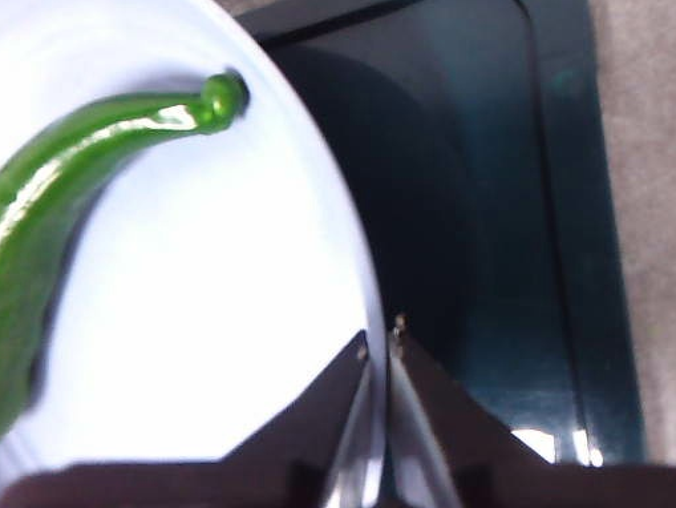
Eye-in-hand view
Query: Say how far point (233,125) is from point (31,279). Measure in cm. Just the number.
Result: 8.2
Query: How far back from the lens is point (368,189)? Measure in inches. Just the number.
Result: 6.3
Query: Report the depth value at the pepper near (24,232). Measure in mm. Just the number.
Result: 173
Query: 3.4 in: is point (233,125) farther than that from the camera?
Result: Yes.
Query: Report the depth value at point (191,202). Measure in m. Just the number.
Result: 0.165
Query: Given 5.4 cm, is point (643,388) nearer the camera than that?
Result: No.
